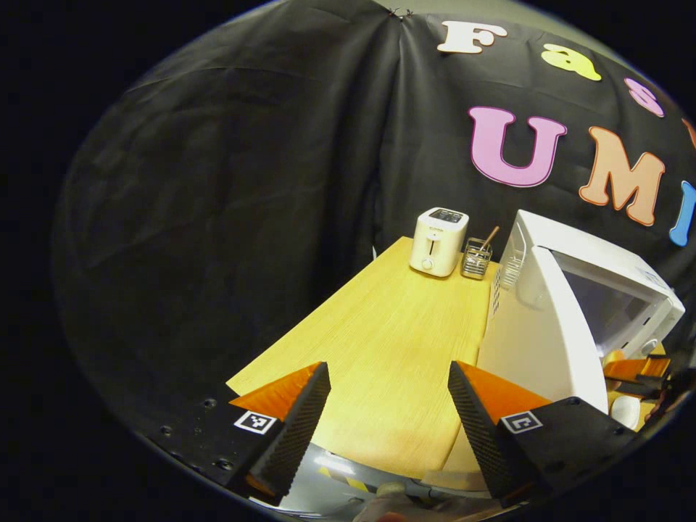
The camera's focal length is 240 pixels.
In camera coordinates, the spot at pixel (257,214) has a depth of 463 mm.
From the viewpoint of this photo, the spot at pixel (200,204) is 353 mm away.
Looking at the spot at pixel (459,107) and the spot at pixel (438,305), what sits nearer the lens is the spot at pixel (438,305).
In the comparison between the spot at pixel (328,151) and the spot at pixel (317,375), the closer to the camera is the spot at pixel (317,375).
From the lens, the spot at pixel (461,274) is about 605 mm away.
